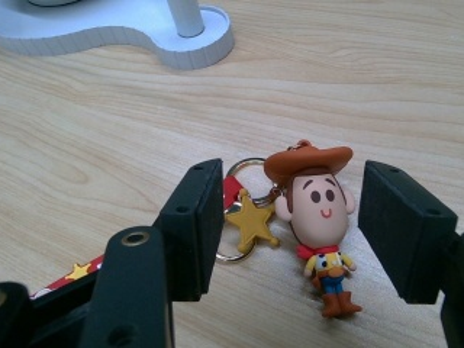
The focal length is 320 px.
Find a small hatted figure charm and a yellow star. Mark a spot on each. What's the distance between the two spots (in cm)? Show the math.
Small hatted figure charm: at (315, 206), depth ≈ 13.1 cm
Yellow star: at (250, 219), depth ≈ 14.5 cm
Difference in the image plane ≈ 2.9 cm
Depth difference = 14.5 - 13.1 = 1.4 cm
Distance = √(difference in the image plane² + depth difference²) = √(2.9² + 1.4²) = 3.2 cm
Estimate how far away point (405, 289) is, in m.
0.079
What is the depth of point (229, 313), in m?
0.130
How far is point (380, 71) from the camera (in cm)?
20.9
